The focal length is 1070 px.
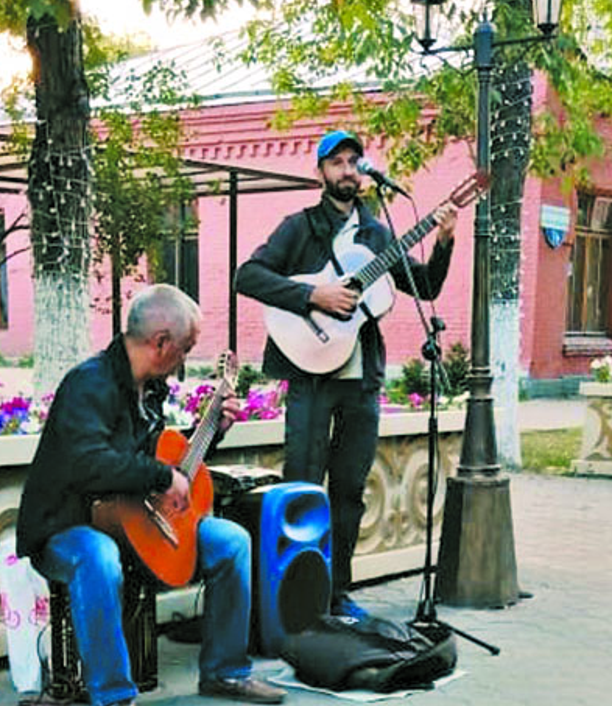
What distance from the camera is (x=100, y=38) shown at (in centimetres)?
939

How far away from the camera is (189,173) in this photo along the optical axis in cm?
1373

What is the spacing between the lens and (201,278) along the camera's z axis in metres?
20.2

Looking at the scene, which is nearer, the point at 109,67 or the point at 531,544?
the point at 531,544

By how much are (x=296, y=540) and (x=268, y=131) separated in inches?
591

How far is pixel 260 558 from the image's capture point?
4.52m

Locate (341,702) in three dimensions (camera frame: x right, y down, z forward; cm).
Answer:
(14, 133, 416)

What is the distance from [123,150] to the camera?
1247 centimetres

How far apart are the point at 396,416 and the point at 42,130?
254cm

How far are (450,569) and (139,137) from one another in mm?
8962

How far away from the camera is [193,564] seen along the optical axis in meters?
4.07

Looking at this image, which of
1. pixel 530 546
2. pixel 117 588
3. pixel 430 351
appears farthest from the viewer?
pixel 530 546

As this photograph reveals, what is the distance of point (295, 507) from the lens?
4.56 meters

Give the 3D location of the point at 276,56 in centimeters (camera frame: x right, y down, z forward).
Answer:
(-32, -318, 1130)

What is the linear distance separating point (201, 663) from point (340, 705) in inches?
21.8

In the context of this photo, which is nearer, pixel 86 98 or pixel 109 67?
pixel 86 98

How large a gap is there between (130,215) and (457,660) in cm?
926

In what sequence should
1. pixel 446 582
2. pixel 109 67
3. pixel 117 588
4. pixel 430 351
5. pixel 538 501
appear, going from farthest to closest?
pixel 109 67 → pixel 538 501 → pixel 446 582 → pixel 430 351 → pixel 117 588

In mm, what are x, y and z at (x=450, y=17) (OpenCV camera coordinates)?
(1333, -3077, 9625)

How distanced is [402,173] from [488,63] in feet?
18.5

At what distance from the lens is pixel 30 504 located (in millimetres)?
3824

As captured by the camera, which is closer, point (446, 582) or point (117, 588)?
point (117, 588)

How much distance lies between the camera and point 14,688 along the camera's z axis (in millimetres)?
4262
